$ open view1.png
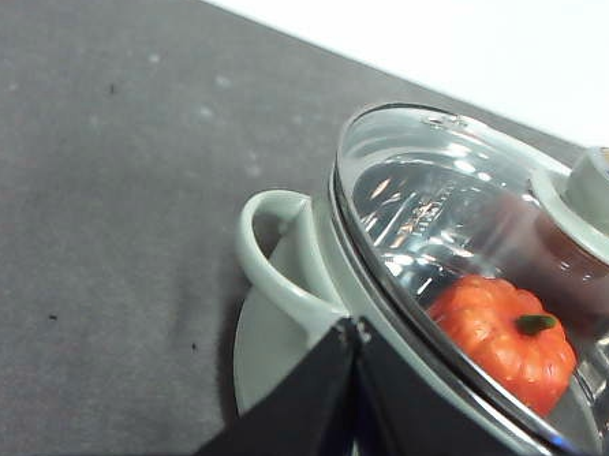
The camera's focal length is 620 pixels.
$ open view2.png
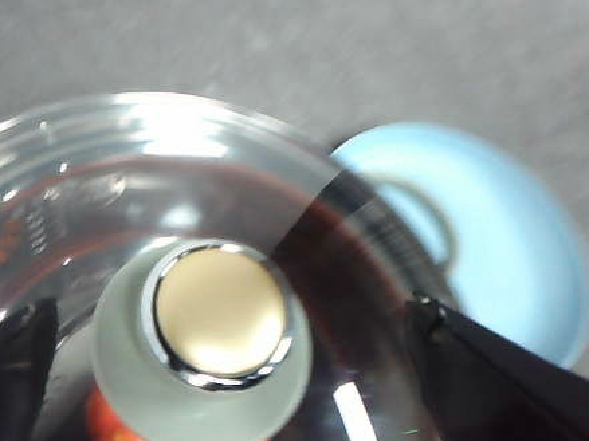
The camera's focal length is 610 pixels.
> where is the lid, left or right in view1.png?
right
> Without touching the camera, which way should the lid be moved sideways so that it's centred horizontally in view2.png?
right
